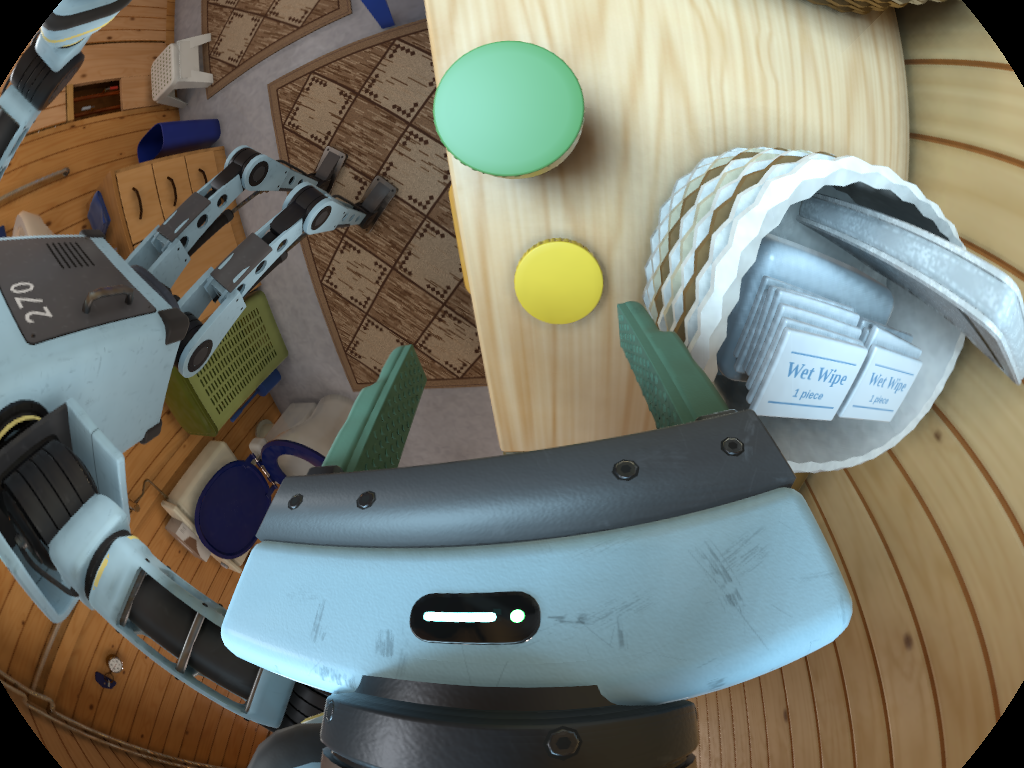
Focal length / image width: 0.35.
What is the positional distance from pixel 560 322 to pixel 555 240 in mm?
61

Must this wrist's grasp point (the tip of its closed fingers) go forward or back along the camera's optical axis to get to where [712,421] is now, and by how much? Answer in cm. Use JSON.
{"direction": "back", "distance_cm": 9.0}

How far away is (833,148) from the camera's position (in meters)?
0.150

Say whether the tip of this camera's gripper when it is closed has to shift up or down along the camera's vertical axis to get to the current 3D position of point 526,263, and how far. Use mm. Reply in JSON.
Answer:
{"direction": "up", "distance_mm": 65}

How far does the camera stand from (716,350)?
6.02 inches

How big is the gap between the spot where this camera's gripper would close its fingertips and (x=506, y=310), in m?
0.123

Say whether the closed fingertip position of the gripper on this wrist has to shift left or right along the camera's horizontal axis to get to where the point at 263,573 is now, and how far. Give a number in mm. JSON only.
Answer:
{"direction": "left", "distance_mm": 51}

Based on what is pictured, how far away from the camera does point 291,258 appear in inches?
45.83

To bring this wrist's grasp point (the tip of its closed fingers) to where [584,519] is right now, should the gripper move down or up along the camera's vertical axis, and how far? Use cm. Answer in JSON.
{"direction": "down", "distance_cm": 3.9}

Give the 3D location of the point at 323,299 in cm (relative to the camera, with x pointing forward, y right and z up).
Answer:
(125.2, -74.7, 33.5)

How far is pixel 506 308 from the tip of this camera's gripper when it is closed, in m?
0.123

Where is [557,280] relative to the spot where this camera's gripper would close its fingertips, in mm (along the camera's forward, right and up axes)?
(88, 30, 54)

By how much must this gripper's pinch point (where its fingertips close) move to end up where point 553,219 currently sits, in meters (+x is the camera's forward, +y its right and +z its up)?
(0.073, 0.027, 0.095)

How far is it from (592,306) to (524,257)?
0.197ft

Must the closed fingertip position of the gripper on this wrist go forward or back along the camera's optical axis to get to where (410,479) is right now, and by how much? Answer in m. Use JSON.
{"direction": "back", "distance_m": 0.084}

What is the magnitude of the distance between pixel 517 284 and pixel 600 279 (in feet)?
0.192

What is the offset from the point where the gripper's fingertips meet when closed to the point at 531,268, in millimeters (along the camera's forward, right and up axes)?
(85, 12, 62)

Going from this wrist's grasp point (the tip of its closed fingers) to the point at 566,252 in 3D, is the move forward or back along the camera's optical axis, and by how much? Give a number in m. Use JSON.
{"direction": "forward", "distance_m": 0.076}

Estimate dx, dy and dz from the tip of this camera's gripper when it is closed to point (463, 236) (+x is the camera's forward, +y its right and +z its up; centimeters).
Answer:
(8.7, -3.6, 8.8)

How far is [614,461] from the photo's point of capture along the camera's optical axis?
0.198ft
